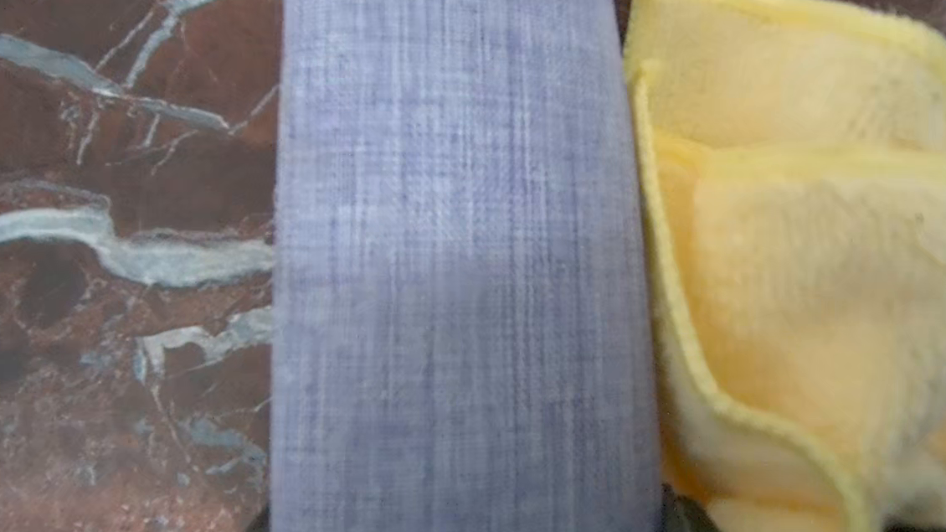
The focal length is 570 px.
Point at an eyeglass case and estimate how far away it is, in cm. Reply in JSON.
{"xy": [455, 231], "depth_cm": 7.8}
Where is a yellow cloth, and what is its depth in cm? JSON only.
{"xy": [840, 274], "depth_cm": 8.6}
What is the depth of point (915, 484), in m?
0.082
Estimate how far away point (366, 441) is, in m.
0.072
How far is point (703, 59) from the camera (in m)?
0.115
